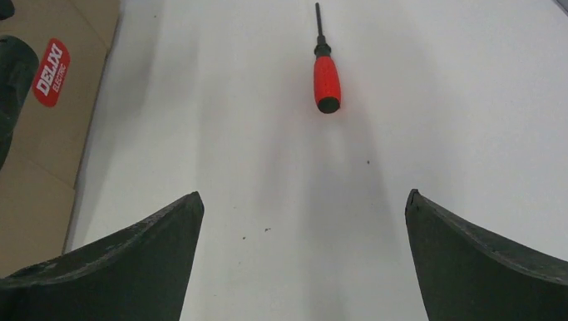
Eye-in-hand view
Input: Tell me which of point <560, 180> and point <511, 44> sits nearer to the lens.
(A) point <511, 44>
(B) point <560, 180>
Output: (B) point <560, 180>
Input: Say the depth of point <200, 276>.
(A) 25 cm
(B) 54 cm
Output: (A) 25 cm
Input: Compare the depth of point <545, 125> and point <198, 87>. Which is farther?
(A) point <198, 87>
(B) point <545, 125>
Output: (A) point <198, 87>
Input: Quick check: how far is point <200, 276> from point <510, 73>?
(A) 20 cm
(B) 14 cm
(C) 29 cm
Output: (C) 29 cm
